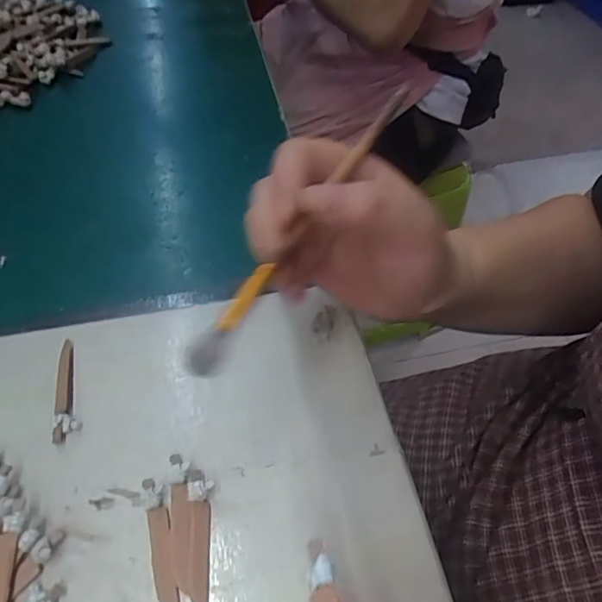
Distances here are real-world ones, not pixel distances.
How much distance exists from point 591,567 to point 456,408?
6.14 inches

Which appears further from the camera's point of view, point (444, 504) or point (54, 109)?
point (54, 109)

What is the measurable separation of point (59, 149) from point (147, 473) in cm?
34.2

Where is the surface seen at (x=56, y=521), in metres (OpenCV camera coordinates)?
(-0.113, 0.102, 0.228)

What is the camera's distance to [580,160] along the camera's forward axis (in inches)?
59.75

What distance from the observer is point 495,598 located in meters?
0.295

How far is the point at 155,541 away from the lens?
222mm

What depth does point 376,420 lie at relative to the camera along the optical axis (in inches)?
10.12

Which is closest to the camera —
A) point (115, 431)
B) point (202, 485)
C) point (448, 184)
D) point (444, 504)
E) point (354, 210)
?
point (354, 210)

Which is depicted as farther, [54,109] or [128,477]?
[54,109]

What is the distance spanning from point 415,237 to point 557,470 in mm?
199

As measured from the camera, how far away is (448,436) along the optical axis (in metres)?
0.391

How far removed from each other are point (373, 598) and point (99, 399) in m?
0.166

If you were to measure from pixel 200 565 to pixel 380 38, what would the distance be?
1.616 feet

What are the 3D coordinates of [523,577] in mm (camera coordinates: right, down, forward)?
(130, 162, 289)

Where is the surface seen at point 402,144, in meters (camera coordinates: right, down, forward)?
(0.140, -0.217, 0.683)

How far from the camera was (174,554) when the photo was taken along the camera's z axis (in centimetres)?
21.8

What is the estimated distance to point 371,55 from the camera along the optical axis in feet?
2.083

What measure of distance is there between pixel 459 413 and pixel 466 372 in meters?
0.055

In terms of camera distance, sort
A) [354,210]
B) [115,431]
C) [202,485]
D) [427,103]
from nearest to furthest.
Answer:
1. [354,210]
2. [202,485]
3. [115,431]
4. [427,103]

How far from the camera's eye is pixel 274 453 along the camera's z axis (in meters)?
0.246

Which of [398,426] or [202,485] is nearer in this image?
[202,485]

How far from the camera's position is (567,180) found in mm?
1522
